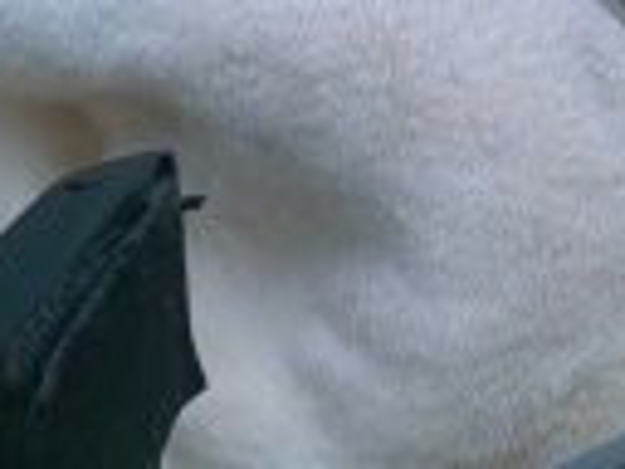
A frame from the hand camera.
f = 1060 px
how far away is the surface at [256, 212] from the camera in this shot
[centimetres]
18.9 centimetres from the camera.
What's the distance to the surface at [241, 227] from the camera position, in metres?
It's 0.194 metres away.
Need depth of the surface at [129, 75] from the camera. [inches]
Roughly 7.1 inches from the viewpoint.
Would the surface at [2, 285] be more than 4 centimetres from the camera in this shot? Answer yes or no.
Yes
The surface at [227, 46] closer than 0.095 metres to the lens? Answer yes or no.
No
